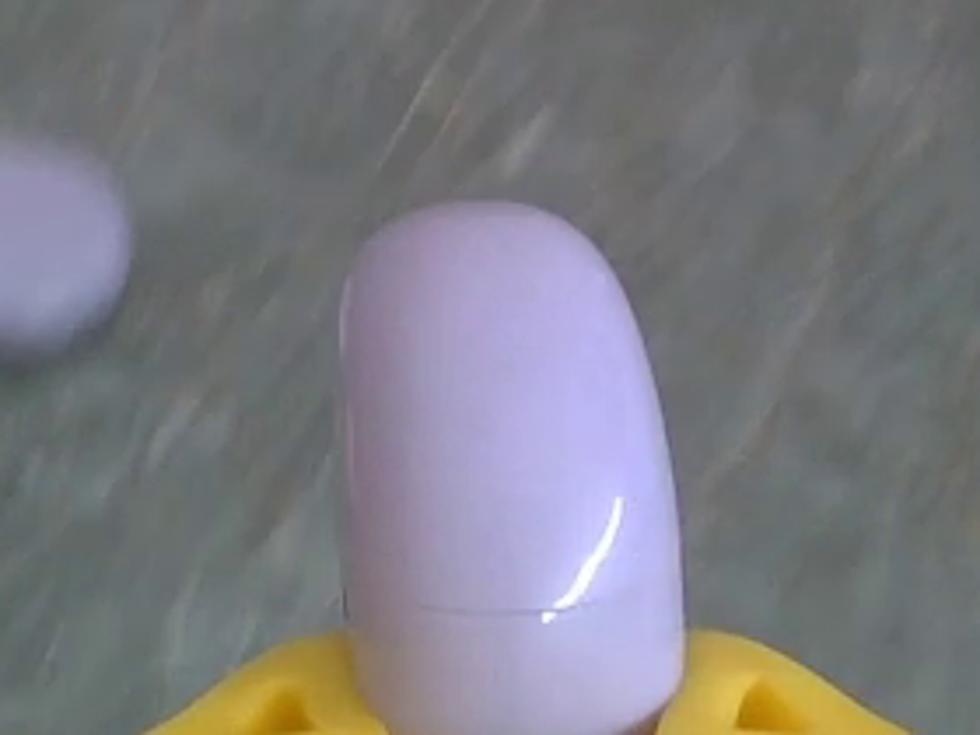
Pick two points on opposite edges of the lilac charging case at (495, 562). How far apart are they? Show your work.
Real size ≈ 1.9 cm
Opposite edges: (344, 573), (676, 551)
Size in the image = sqrt((676 - 344)^2 + (573 - 551)^2) = 333 px
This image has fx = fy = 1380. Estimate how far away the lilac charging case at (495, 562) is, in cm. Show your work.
Distance from the camera = focal length * real size / size in the image = 1380 * 1.9 / 333 = 7.9 cm
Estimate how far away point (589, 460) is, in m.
0.078
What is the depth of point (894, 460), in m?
0.353
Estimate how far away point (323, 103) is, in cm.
36.9
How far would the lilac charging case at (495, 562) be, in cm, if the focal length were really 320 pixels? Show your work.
Distance from the camera = focal length * real size / size in the image = 320 * 1.9 / 333 = 1.8 cm
